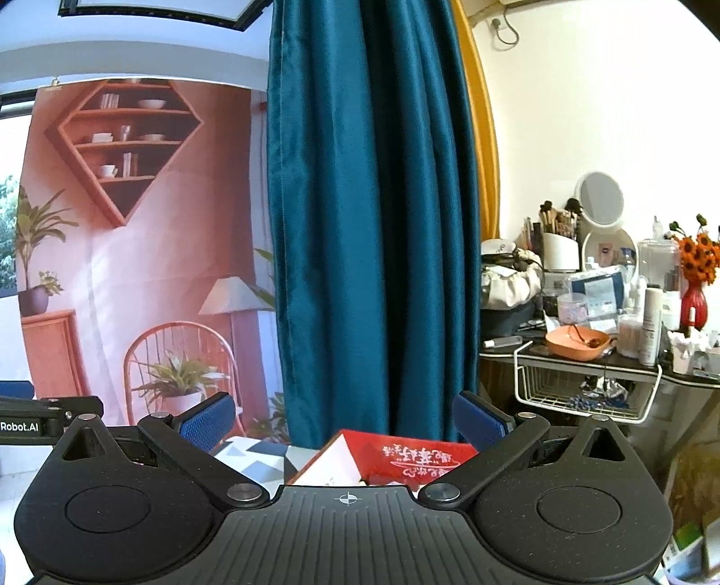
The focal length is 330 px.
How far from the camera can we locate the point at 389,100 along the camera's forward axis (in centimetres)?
59.2

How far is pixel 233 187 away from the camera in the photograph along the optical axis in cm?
108.7

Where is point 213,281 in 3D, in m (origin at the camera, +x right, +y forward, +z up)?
(-0.445, 1.076, 0.110)

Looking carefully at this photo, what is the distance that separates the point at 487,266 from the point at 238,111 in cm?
102.7

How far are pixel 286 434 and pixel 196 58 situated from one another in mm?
2257

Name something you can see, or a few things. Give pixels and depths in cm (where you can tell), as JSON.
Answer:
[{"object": "red box", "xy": [405, 457], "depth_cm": 59.6}, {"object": "cluttered dresser", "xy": [585, 351], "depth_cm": 54.9}, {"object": "wire basket", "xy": [585, 396]}]

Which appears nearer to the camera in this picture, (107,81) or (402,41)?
(402,41)

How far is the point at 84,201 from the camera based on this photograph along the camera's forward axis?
0.769 meters

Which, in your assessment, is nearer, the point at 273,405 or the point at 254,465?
the point at 254,465

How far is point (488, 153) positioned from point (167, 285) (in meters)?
1.136

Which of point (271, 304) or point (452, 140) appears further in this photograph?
point (271, 304)

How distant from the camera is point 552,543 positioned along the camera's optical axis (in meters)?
0.037

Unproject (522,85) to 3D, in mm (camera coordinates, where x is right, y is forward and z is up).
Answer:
(670, 916, 865)

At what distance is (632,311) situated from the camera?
0.643 meters

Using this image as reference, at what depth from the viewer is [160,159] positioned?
908mm

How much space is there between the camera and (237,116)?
1054 mm

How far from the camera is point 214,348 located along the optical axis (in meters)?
1.095

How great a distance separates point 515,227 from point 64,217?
1482 millimetres
